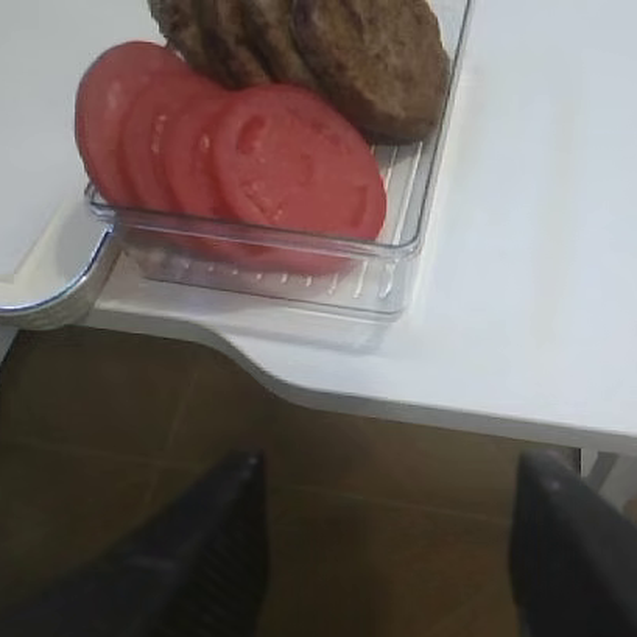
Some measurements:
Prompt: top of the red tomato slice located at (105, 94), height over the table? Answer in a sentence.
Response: Its top is 2.8 in up.

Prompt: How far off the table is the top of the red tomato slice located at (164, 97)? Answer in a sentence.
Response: It reaches 2.3 in.

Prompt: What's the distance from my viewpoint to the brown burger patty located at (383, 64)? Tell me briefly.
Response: Roughly 14.1 in from the viewpoint.

